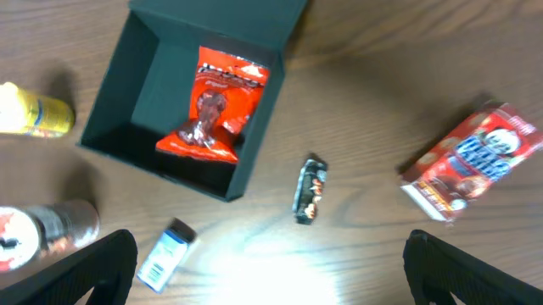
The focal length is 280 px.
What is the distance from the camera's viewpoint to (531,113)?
0.346 m

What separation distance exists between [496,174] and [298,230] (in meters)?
0.235

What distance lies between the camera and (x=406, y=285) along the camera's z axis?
345 mm

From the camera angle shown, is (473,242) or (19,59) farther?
(19,59)

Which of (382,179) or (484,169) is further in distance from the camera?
(382,179)

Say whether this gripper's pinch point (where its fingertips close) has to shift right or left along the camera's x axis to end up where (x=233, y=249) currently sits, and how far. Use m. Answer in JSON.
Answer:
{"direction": "left", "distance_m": 0.047}

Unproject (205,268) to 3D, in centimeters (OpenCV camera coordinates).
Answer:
(-8.6, 15.9, 37.3)

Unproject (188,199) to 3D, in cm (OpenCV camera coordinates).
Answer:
(-11.2, 6.7, 38.4)

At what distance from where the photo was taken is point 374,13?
1.239ft

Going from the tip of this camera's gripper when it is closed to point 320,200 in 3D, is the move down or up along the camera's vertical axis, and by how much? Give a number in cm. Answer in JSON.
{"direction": "down", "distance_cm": 3.0}

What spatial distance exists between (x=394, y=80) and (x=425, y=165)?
0.122 metres

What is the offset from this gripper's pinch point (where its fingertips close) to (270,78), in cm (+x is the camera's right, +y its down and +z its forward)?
(0.2, -11.6, 21.3)

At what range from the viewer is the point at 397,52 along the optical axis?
370 mm

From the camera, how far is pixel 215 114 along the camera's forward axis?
13.50 inches

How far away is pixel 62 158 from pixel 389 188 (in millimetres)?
471

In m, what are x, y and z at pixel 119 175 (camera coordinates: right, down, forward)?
(-0.217, 0.036, 0.398)

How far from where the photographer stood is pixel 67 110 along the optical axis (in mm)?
399

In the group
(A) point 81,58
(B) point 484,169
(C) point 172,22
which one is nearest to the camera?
(B) point 484,169

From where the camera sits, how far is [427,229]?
0.348 meters

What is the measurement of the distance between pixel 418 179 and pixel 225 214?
9.70 inches

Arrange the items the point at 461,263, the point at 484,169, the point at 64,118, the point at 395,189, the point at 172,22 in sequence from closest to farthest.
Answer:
the point at 461,263
the point at 484,169
the point at 172,22
the point at 395,189
the point at 64,118

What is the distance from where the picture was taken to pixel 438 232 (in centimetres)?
34.6

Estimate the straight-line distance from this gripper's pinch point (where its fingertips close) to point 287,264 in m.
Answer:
0.292

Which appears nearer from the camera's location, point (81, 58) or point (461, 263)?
point (461, 263)

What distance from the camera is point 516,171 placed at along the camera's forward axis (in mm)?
342

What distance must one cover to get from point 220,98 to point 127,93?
13.5 cm

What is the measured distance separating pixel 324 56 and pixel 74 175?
40.3 centimetres
